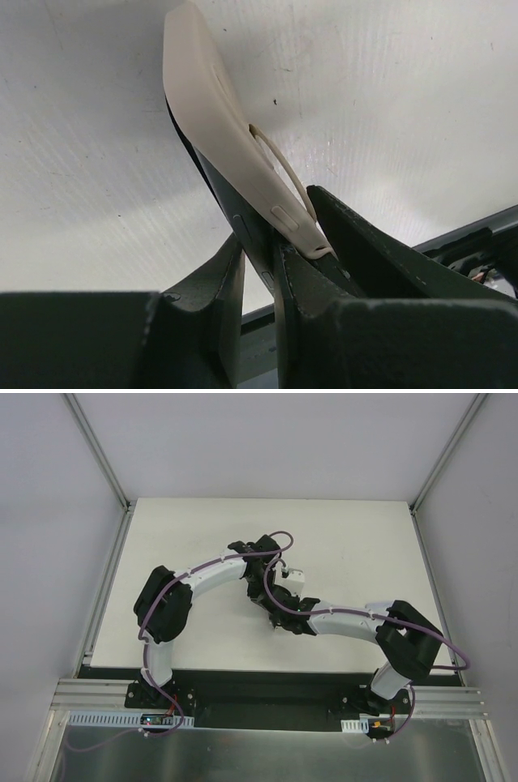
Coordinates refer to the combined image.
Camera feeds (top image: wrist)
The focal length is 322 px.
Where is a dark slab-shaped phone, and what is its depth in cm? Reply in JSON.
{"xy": [223, 199], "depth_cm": 11.3}
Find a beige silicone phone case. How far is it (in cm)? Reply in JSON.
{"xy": [219, 121], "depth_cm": 8.9}
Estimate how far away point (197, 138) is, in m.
0.090
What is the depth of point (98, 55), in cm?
12.1
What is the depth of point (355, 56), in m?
0.146
